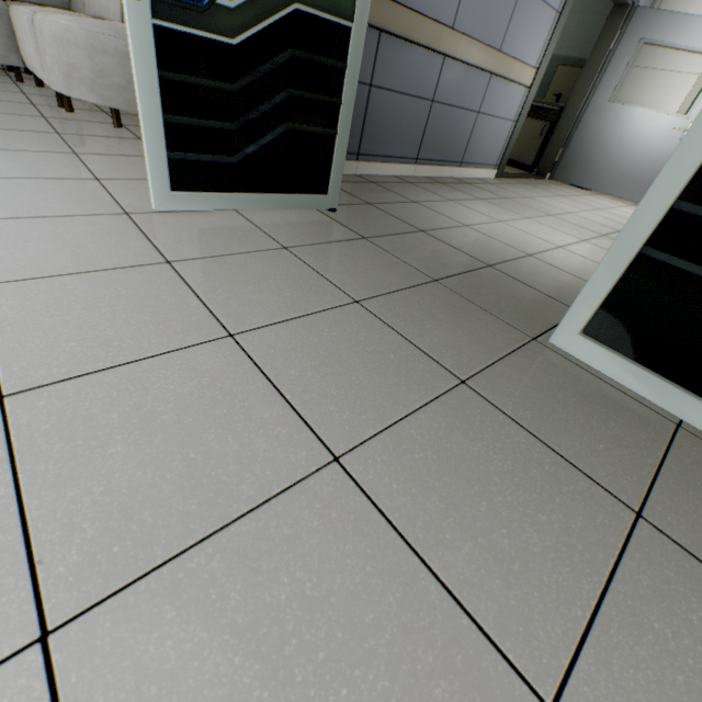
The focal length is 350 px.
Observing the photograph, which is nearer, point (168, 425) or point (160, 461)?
point (160, 461)

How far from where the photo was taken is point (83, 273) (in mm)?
1131

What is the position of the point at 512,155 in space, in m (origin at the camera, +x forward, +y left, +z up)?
(6.07, -2.80, 3.39)

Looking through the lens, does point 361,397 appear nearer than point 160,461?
No

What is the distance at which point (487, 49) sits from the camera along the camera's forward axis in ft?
10.7

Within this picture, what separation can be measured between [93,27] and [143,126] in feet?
6.17

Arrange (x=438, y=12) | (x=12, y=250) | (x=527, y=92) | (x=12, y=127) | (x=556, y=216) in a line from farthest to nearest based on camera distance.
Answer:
(x=527, y=92), (x=556, y=216), (x=438, y=12), (x=12, y=127), (x=12, y=250)

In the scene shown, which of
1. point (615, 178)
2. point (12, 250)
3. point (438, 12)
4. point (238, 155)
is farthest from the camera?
point (615, 178)

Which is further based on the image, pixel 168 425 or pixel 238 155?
pixel 238 155

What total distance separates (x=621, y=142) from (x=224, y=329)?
6.56 m

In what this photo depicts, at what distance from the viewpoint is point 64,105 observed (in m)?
2.95

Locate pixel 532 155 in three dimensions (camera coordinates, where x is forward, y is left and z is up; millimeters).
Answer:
(5793, -2996, 3231)

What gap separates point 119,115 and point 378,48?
2.07 metres

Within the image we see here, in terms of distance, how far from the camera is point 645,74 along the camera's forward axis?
5078 mm

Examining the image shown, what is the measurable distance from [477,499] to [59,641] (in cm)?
72

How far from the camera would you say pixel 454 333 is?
128 cm

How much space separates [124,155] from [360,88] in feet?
5.87

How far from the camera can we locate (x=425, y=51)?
292 centimetres

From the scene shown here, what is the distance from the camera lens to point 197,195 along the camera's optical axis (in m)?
1.68

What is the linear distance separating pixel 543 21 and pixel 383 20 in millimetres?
2337

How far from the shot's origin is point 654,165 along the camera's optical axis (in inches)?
198

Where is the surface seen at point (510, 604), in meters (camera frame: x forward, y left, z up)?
(0.60, -0.27, -0.44)

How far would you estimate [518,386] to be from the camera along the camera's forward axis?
1.10m
